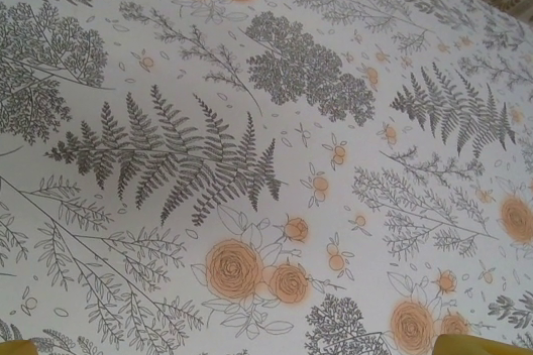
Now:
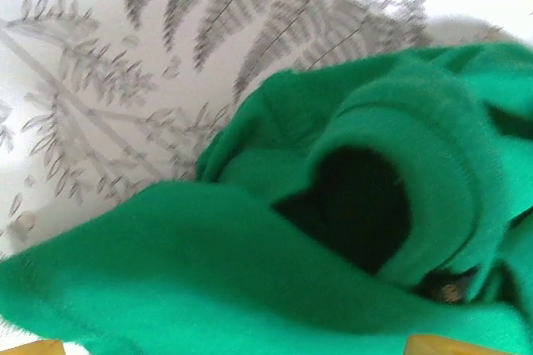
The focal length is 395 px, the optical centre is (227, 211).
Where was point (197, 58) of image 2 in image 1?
[137, 203]
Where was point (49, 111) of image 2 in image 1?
[50, 236]
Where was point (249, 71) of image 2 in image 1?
[169, 207]
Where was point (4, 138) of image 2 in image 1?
[23, 254]
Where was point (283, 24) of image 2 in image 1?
[187, 181]
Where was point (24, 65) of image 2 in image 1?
[38, 212]
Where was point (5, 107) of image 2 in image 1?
[25, 235]
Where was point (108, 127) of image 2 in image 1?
[85, 243]
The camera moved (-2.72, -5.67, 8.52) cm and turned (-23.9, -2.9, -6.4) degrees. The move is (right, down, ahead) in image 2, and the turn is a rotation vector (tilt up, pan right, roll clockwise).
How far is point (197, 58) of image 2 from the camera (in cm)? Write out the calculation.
Same point in image 1: (137, 203)
Lens distortion: small
With the camera's turn undone = (137, 203) rotated by (23.9, 2.9, 6.4) degrees = (161, 17)
Shift in y = 17 − 58 = -41 px
Pixels from centre = 17 − 211 = -194 px
Depth = (focal length × move down − pixels from centre × move ahead) ÷ shift = (395 × (-5.67) − (-194) × 8.52) ÷ (-41) = (-2239.65 − (-1652.88)) ÷ (-41) = -586.77 ÷ (-41) = 14.3 cm
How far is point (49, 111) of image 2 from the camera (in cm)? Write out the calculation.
Same point in image 1: (50, 236)
Lens distortion: small
With the camera's turn undone = (50, 236) rotated by (23.9, 2.9, 6.4) degrees = (70, 46)
Shift in y = 46 − 111 = -65 px
Pixels from centre = 46 − 211 = -165 px
Depth = (focal length × move down − pixels from centre × move ahead) ÷ shift = (395 × (-5.67) − (-165) × 8.52) ÷ (-65) = (-2239.65 − (-1405.8)) ÷ (-65) = -833.85 ÷ (-65) = 12.8 cm
